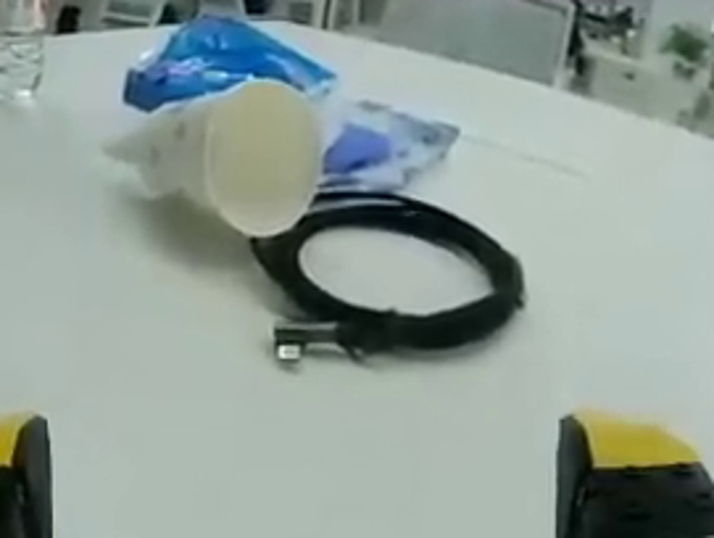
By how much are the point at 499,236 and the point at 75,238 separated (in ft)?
0.84

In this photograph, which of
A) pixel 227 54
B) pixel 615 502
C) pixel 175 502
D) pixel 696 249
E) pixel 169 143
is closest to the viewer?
pixel 615 502

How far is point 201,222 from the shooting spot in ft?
0.98

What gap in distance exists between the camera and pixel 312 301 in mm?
238

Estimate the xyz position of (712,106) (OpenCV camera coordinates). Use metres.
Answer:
(1.987, -0.788, 2.548)

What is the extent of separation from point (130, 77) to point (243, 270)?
0.17 m

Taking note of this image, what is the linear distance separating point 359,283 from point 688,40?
3756 mm

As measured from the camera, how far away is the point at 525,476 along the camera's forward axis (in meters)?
0.18

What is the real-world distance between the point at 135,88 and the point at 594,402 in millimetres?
326

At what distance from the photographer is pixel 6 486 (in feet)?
0.26

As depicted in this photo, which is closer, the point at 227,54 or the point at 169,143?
the point at 169,143

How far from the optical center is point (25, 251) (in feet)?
0.77

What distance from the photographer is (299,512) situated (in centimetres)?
15.6

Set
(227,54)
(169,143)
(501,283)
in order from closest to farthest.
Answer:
(169,143)
(501,283)
(227,54)

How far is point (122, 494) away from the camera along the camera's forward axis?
0.477ft

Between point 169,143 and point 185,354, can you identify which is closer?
point 185,354

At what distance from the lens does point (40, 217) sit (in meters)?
0.27

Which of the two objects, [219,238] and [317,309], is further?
[219,238]

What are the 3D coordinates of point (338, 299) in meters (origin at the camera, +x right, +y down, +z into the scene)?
(-0.008, 0.013, 0.238)

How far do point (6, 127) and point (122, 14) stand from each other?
144.33 inches

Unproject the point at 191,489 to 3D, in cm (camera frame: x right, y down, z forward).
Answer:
(-4.7, 6.8, 15.4)

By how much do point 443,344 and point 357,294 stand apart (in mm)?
53

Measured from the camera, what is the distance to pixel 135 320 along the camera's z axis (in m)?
0.22
